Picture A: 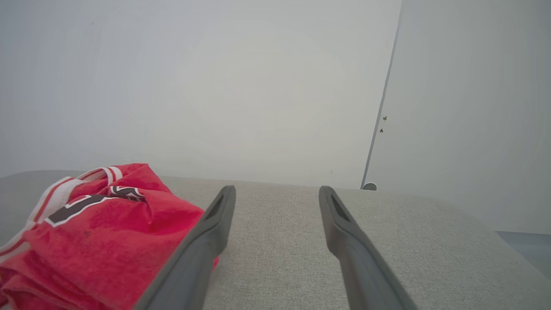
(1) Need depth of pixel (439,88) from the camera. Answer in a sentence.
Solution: Its depth is about 57.4 centimetres.
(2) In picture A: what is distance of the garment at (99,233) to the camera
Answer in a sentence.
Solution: I'd estimate 16.7 centimetres.
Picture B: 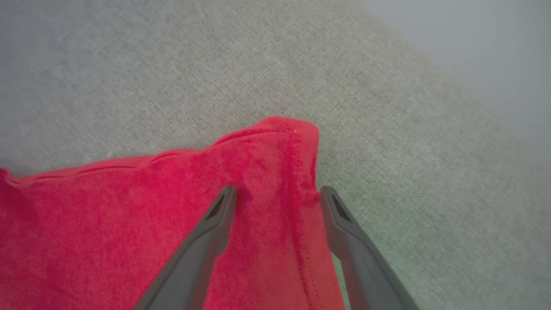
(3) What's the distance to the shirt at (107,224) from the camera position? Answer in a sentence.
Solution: That's 11.2 centimetres.
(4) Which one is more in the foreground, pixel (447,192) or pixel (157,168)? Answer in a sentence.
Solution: It looks like pixel (157,168) is nearer.
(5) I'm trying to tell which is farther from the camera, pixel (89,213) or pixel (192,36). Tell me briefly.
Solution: Looks like pixel (192,36).
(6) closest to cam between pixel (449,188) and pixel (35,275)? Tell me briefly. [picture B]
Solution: Looks like pixel (35,275).
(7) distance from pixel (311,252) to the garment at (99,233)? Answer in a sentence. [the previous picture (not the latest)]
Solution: It comes to 22.7 centimetres.
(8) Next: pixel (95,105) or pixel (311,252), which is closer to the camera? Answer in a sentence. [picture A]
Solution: That would be pixel (311,252).
